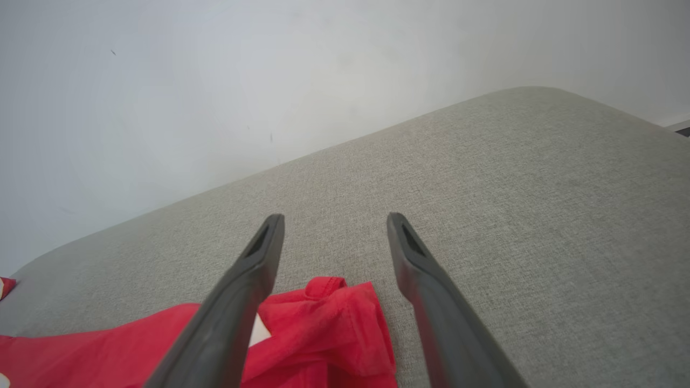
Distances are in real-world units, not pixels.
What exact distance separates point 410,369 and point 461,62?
49.4 cm

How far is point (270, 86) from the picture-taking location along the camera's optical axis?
0.467 meters

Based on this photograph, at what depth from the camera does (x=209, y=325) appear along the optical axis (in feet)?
0.206

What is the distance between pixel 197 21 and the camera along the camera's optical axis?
40.7 cm

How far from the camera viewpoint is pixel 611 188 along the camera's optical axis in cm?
17.3

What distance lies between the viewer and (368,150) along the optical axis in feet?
1.061

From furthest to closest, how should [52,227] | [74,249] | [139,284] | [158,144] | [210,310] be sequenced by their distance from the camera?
1. [52,227]
2. [158,144]
3. [74,249]
4. [139,284]
5. [210,310]

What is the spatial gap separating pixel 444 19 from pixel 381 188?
13.99 inches

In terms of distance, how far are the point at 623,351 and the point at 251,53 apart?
54.3cm

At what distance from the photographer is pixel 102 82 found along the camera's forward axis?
17.78 inches

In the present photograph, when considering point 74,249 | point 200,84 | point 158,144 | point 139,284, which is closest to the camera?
point 139,284

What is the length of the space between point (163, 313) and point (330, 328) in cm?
15.3

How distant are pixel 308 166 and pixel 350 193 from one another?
0.356 ft

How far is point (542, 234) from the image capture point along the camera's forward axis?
16.5cm

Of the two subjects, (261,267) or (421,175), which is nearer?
(261,267)

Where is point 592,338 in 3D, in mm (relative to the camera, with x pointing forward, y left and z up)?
(118, -116, -59)

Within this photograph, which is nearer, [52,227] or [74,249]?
[74,249]

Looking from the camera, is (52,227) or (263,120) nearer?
(263,120)

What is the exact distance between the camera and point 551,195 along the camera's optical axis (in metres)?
0.184

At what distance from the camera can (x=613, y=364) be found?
0.108 metres

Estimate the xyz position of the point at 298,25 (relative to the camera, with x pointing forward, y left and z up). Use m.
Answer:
(0.415, 0.074, 0.301)

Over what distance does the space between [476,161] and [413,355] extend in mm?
176

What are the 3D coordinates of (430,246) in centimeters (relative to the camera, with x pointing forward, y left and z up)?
(18.3, -6.0, -2.2)
